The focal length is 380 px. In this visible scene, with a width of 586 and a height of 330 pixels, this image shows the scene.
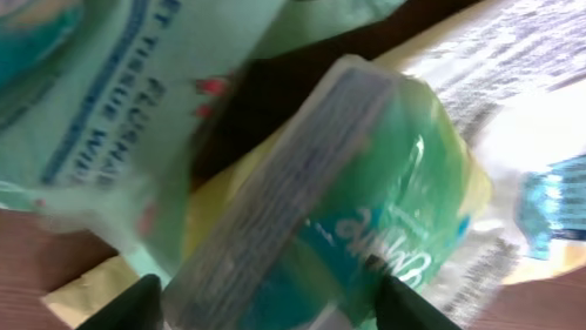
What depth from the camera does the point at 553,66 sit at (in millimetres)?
108

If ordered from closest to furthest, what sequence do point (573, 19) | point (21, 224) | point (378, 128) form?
point (378, 128) → point (573, 19) → point (21, 224)

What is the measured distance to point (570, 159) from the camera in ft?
0.426

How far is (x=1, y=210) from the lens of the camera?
0.121m

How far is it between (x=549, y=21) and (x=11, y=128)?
13.0 centimetres

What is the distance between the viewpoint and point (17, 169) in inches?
3.23

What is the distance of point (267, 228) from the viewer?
0.079m

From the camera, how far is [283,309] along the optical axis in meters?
0.078

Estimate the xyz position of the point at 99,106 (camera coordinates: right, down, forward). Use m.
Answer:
(-0.040, -0.012, 0.076)

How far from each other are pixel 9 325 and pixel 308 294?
0.412ft

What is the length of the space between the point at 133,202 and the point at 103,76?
2.8cm

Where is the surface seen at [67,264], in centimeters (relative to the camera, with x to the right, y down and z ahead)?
(-8.1, 3.6, 13.1)

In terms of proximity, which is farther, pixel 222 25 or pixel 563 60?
pixel 563 60

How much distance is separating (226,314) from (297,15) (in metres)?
0.070

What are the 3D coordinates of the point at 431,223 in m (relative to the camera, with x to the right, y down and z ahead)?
(0.029, 0.012, 0.083)

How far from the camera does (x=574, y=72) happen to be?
110mm

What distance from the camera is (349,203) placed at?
7.5 centimetres

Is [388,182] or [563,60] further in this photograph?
[563,60]

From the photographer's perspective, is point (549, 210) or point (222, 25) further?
point (549, 210)

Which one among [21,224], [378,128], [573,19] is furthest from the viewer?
[21,224]

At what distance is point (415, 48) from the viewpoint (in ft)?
0.317

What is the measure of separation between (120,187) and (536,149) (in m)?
0.125

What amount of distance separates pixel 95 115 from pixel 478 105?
0.100 meters
